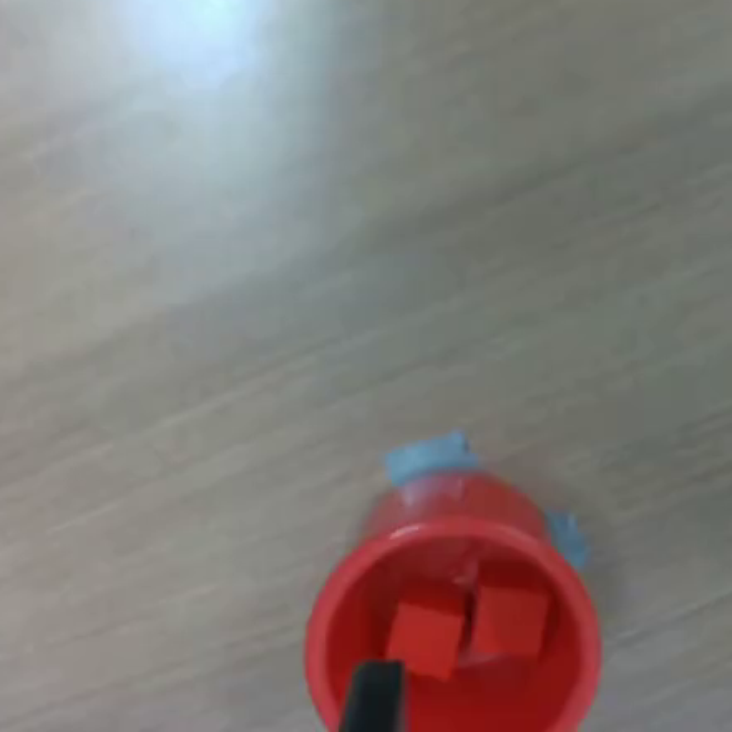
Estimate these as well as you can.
- object width the small red cube @ (430, 608): 0.026 m
- proximity winner the red cup vs the small red cube @ (430, 608): The red cup
